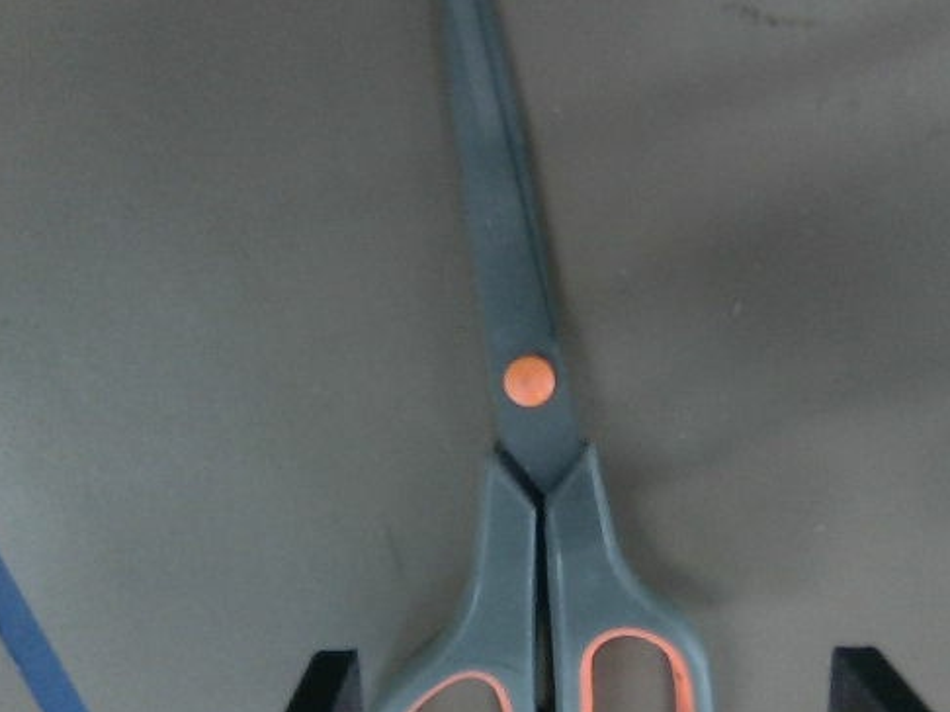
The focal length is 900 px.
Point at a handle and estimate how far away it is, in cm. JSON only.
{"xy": [601, 603], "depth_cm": 19.1}
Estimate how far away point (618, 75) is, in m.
0.172
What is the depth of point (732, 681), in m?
0.203
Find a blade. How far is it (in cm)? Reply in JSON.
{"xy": [540, 437], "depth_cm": 18.8}
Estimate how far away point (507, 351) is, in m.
0.184
